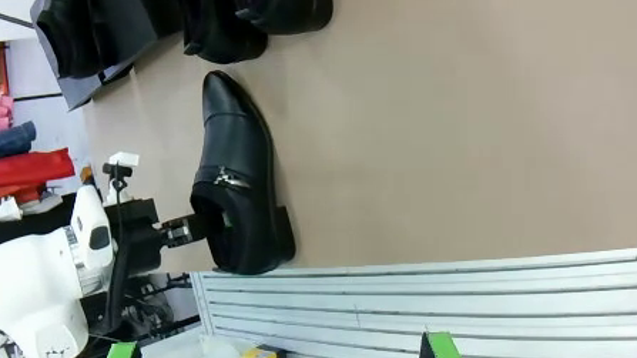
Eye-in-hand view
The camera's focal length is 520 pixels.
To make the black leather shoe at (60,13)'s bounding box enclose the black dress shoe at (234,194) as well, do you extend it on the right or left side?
right
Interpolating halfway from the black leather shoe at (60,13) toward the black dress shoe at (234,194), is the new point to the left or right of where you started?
right
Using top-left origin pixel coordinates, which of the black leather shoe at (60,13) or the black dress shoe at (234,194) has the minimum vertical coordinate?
the black leather shoe
